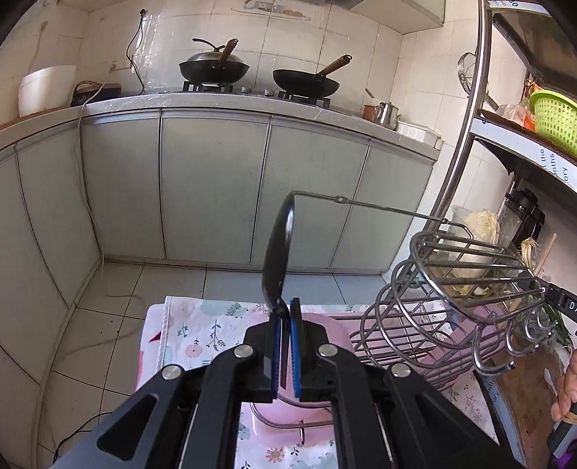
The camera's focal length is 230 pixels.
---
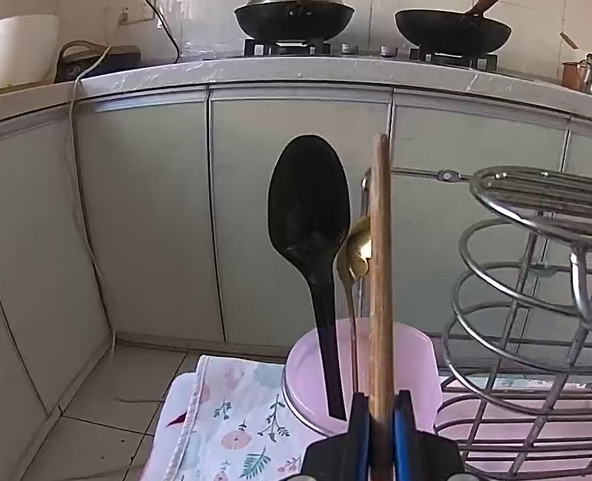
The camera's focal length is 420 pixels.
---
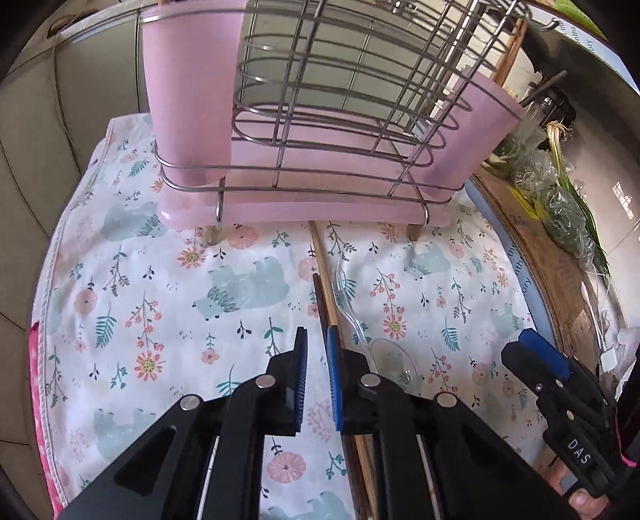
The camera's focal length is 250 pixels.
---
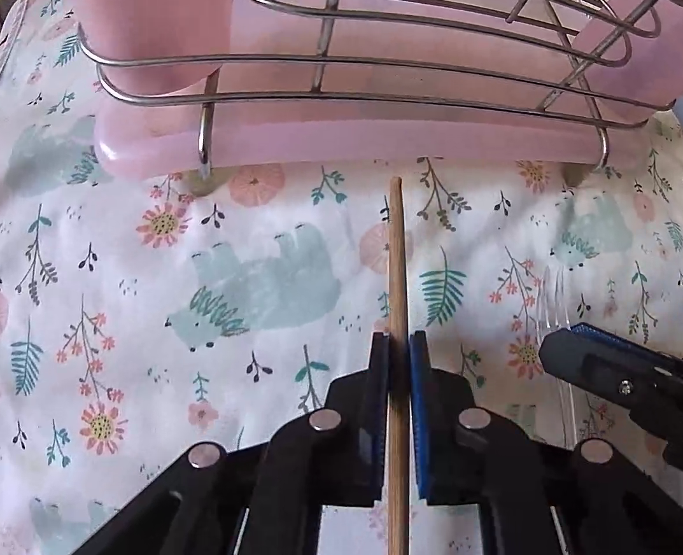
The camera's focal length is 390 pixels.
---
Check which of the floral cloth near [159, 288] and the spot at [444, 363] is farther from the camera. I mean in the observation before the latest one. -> The spot at [444, 363].
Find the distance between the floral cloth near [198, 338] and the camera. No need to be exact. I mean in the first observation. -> 27 cm.
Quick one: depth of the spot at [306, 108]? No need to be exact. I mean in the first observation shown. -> 73 cm.
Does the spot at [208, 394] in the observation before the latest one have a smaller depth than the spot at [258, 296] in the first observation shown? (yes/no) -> Yes.
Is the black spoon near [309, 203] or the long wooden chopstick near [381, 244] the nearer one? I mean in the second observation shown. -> The long wooden chopstick.
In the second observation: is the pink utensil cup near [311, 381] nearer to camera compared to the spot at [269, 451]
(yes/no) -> Yes.
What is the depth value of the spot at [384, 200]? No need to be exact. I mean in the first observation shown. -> 100 cm.
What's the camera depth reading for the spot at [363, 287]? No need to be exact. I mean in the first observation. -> 119 cm.
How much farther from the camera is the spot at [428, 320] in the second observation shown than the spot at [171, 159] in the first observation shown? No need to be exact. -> 26 cm.
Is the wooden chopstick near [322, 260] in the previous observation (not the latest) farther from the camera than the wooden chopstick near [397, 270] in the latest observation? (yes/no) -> Yes.
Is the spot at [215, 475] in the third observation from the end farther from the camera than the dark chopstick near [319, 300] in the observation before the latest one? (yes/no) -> Yes.
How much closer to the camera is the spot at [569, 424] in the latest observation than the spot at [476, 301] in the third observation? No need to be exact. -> 7 cm.
